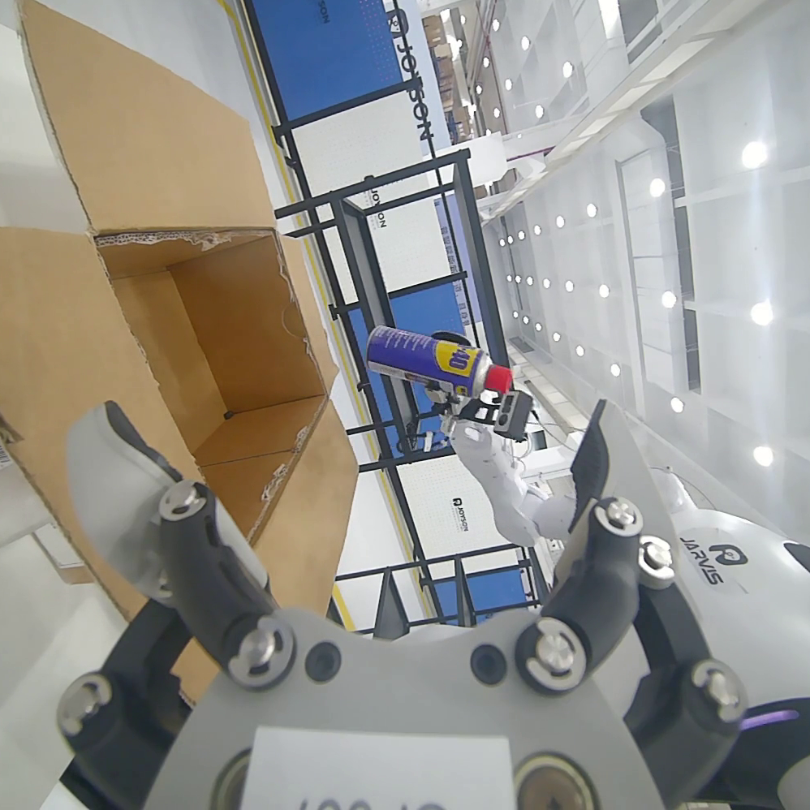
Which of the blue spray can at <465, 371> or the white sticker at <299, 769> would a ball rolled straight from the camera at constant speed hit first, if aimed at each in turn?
the white sticker
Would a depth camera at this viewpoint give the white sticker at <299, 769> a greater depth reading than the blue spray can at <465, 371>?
no
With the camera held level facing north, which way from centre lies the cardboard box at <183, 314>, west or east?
west
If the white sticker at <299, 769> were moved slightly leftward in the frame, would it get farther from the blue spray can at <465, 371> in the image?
yes
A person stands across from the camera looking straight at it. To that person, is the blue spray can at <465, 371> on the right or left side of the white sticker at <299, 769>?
left
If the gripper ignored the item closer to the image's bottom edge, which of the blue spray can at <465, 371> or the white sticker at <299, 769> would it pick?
the blue spray can
